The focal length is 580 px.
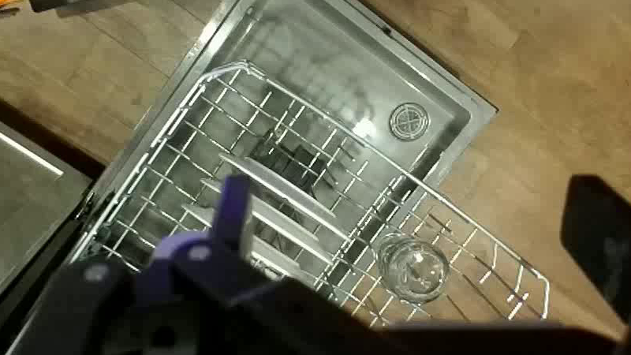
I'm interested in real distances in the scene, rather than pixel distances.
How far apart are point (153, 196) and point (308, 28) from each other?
53.1cm

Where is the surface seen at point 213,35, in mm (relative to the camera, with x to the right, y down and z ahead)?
(-196, -273, 1088)

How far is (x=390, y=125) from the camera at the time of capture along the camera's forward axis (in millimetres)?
1211

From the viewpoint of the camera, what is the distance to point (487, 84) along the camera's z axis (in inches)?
55.33

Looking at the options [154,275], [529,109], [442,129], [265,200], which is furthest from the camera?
[529,109]

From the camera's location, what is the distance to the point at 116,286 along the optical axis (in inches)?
4.13

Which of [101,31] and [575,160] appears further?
[575,160]

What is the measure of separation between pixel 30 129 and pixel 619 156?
1.456m

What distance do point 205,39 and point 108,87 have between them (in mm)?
381

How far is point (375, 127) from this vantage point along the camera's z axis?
1.210 meters

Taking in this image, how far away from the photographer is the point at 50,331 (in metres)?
0.094

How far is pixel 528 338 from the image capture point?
9.9cm

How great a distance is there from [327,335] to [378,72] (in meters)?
1.123

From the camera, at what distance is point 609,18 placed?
1.387 metres

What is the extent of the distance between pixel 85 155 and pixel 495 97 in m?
1.005

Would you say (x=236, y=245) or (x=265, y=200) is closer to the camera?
(x=236, y=245)

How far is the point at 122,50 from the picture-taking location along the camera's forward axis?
132.3cm

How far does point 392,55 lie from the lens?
1.165m

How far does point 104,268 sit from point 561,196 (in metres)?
1.554

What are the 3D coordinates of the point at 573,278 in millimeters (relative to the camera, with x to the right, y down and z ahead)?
(688, 267, 1579)

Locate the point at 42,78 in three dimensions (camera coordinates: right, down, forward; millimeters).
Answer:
(-635, -230, 1320)

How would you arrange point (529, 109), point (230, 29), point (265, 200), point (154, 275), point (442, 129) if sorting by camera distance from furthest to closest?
point (529, 109) → point (442, 129) → point (230, 29) → point (265, 200) → point (154, 275)

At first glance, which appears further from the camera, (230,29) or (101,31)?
(101,31)
